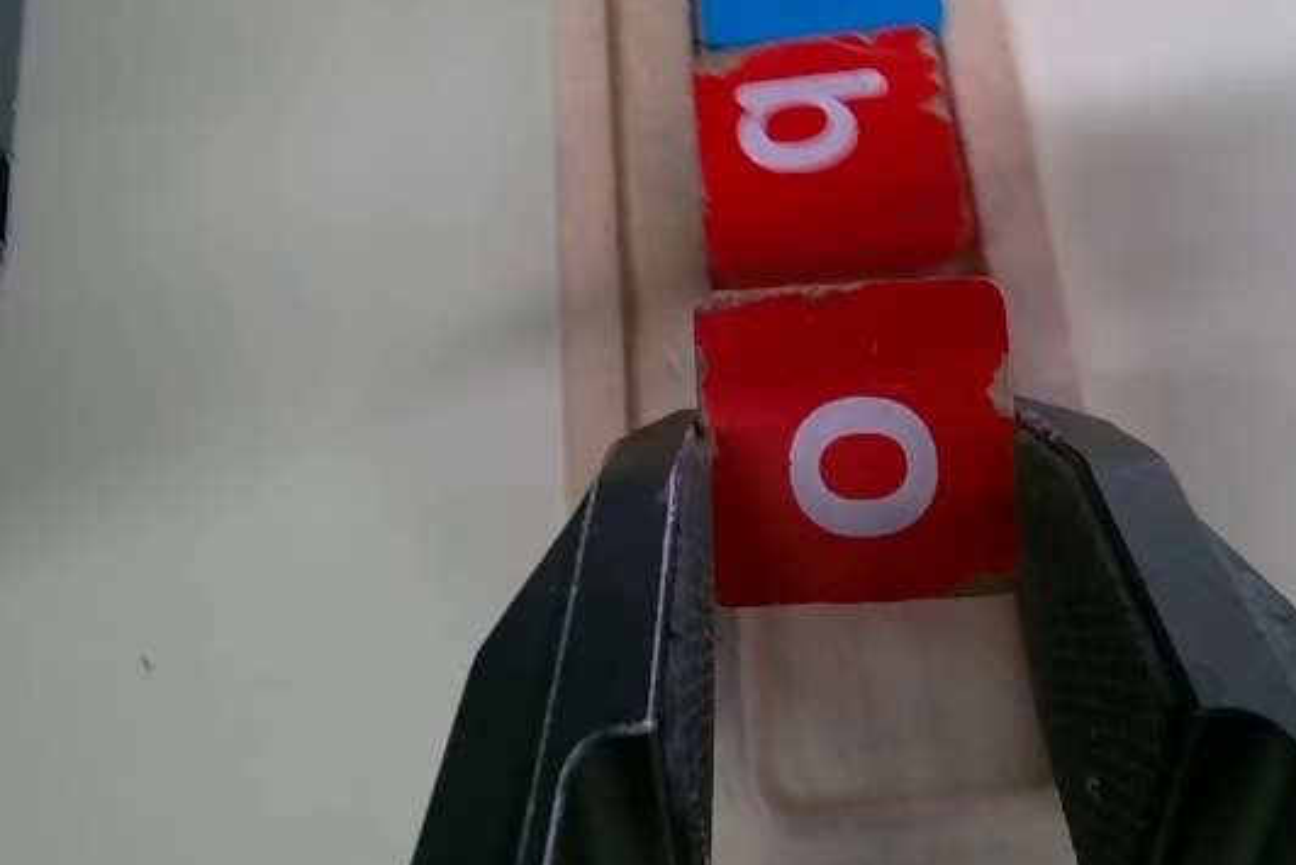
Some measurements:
is the red block at (858, 403) over 1.5 centimeters wide
[A] No [B] Yes
B

